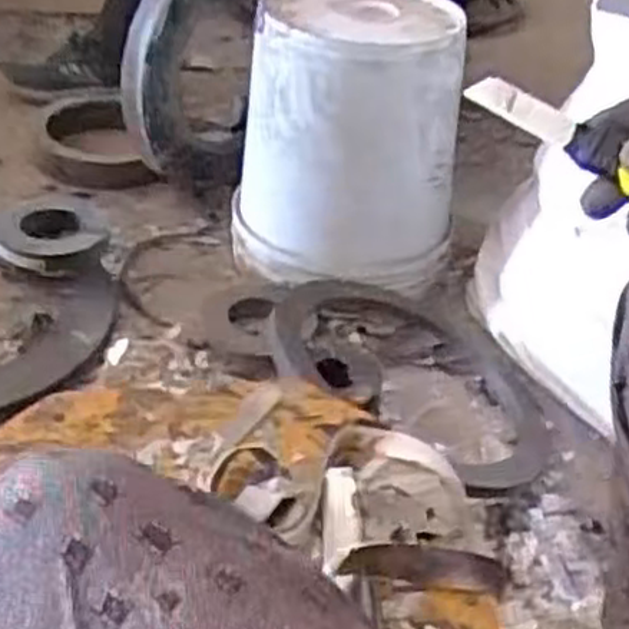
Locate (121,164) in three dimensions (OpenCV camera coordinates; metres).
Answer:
(-0.307, -0.240, 1.613)

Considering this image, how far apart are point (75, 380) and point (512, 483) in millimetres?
526

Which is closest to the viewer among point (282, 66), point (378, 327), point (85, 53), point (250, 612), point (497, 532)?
point (250, 612)

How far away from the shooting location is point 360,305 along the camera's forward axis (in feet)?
4.25

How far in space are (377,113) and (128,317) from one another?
15.92 inches

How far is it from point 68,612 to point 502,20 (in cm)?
194.7

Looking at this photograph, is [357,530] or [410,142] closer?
[357,530]

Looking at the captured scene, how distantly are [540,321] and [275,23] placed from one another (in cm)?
49.2

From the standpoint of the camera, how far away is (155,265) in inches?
56.23

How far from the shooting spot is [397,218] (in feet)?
4.55

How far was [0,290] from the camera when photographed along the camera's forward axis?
134.5cm

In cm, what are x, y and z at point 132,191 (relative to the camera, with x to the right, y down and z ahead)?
(-27.9, -18.9, 155.8)

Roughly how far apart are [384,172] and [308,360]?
0.32m

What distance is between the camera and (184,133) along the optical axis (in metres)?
1.56

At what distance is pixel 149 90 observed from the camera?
4.879 ft

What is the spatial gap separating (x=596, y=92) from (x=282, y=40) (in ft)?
1.26

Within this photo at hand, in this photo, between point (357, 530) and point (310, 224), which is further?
point (310, 224)

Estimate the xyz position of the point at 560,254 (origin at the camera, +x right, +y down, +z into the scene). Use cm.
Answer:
(29.9, -7.3, 120.8)

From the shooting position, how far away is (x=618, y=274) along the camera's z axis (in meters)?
1.13

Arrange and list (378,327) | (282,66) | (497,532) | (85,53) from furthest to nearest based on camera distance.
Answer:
1. (85,53)
2. (378,327)
3. (282,66)
4. (497,532)

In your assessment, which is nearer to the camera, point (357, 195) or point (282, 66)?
point (282, 66)

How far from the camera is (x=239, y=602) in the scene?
0.35 metres

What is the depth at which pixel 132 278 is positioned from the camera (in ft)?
4.64
